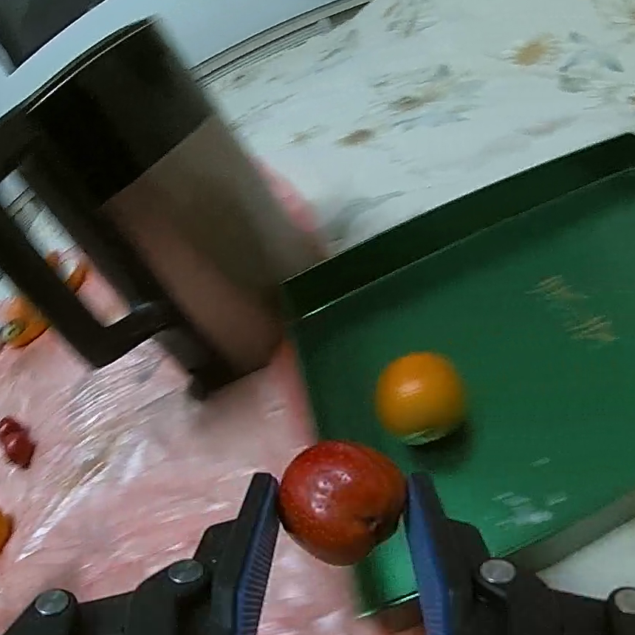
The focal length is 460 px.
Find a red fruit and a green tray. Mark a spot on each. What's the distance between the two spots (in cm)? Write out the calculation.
Red fruit: at (342, 496), depth ~ 10.4 cm
Green tray: at (609, 376), depth ~ 18.6 cm
Offset across the image ~ 12.8 cm
Depth offset = 18.6 - 10.4 = 8.2 cm
Distance = sqrt(offset across the image**2 + depth offset**2) = sqrt(12.8**2 + 8.2**2) = 15.2 cm
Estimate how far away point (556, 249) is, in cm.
25.5
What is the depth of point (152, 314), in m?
0.25
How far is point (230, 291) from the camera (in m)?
0.28
